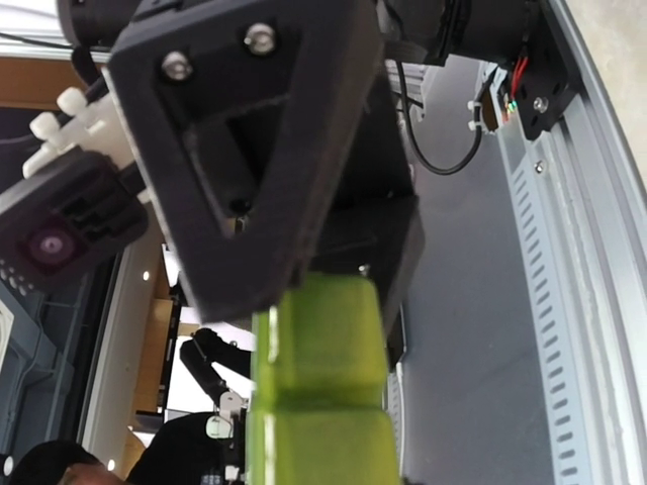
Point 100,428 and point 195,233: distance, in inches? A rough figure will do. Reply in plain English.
The distance separating point 100,428 and point 195,233 is roughly 213 in.
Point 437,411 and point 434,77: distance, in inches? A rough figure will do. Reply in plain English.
The distance separating point 437,411 and point 434,77 is roughly 17 in.
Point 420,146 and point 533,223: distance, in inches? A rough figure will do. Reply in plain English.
The distance separating point 420,146 and point 533,223 is roughly 13 in.
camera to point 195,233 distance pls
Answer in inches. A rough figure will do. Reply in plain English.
Looking through the camera, point 195,233 is about 4 in away.
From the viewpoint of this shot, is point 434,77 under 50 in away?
Yes
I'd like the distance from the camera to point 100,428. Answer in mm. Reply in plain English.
In this image, the depth of point 100,428 is roughly 4699 mm.
